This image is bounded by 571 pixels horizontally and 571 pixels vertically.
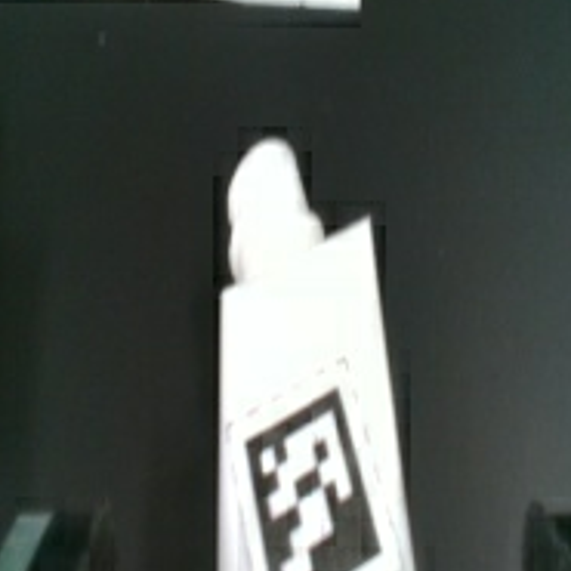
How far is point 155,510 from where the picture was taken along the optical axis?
126 mm

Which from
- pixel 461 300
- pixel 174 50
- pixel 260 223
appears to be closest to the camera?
pixel 260 223

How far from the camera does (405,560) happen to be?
0.087 meters

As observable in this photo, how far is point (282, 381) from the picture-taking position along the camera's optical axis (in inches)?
3.89

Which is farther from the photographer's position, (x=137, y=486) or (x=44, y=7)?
(x=44, y=7)

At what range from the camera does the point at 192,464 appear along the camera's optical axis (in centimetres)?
13.0

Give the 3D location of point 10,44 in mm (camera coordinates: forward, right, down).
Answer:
(181, -100, -49)

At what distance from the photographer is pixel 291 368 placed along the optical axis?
3.93 inches

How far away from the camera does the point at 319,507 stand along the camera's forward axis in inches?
3.55

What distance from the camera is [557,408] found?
13.6 cm

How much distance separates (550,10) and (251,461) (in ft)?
0.542

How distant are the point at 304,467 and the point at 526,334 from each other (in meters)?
0.085

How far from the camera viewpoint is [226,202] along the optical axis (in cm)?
15.8

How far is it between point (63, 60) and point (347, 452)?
0.461 feet

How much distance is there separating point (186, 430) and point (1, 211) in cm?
7.6

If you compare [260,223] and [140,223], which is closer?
[260,223]

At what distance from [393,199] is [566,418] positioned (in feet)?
0.201

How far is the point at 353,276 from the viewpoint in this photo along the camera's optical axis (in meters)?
0.107

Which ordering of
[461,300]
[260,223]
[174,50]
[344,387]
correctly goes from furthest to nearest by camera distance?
1. [174,50]
2. [461,300]
3. [260,223]
4. [344,387]

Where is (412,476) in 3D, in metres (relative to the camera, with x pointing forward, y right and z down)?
(0.129, 0.034, 0.029)

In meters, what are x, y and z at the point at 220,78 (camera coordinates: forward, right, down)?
(0.176, -0.023, -0.042)

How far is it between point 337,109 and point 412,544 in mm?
88
